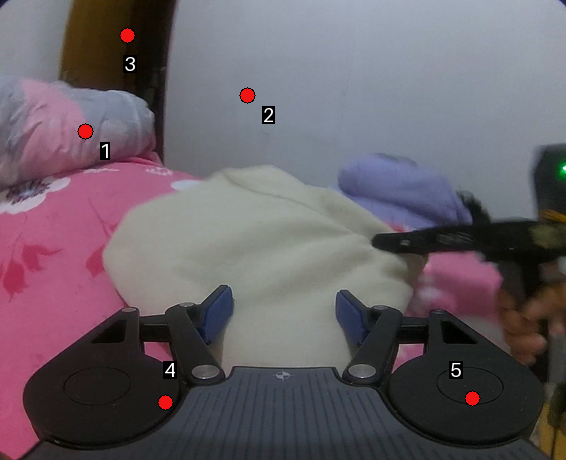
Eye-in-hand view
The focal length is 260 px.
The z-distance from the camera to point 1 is 493 mm.
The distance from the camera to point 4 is 45 mm.
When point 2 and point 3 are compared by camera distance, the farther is point 3.
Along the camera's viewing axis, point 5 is 40 mm out.
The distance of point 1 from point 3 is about 2142 mm.
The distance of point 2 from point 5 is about 1326 mm.
